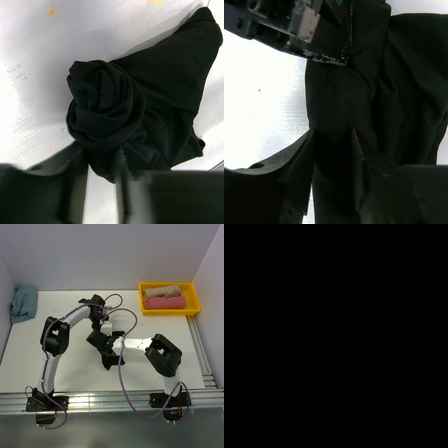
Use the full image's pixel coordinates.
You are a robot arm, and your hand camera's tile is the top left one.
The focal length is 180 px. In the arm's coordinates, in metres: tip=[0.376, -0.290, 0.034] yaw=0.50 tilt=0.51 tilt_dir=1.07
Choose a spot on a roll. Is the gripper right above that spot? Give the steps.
Roll: pixel (101, 112)
Where the gripper would land: (93, 119)
Error right in the picture ≈ -0.008 m (as if seen from straight overhead; perspective puts the point's pixel right of the landing spot)
Error up in the picture ≈ 0.036 m
Picture right, in the arm's axes = (cos(yaw), sin(yaw)) = (cos(0.50), sin(0.50)) = (0.878, 0.479)
Picture up, in the arm's axes = (-sin(yaw), cos(yaw)) = (-0.479, 0.878)
Move = error right × picture right + error up × picture up = -0.008 × (0.878, 0.479) + 0.036 × (-0.479, 0.878) = (-0.024, 0.028) m
Goal = tip + move = (0.376, -0.290) + (-0.024, 0.028) = (0.352, -0.262) m
Distance to move = √((-0.024)² + 0.028²) = 0.037 m
Lined up (within 0.02 m)? 0.037 ≥ 0.02, so no
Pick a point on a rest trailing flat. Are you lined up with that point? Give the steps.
Rest trailing flat: pixel (171, 79)
Where the gripper would land: (93, 119)
Error right in the picture ≈ 0.063 m
Error up in the picture ≈ 0.036 m
Picture right, in the arm's axes = (cos(yaw), sin(yaw)) = (cos(0.50), sin(0.50)) = (0.878, 0.479)
Picture up, in the arm's axes = (-sin(yaw), cos(yaw)) = (-0.479, 0.878)
Move = error right × picture right + error up × picture up = 0.063 × (0.878, 0.479) + 0.036 × (-0.479, 0.878) = (0.038, 0.062) m
Goal = tip + move = (0.376, -0.290) + (0.038, 0.062) = (0.414, -0.228) m
Distance to move = √(0.038² + 0.062²) = 0.073 m
Lined up (within 0.02 m)? 0.073 ≥ 0.02, so no
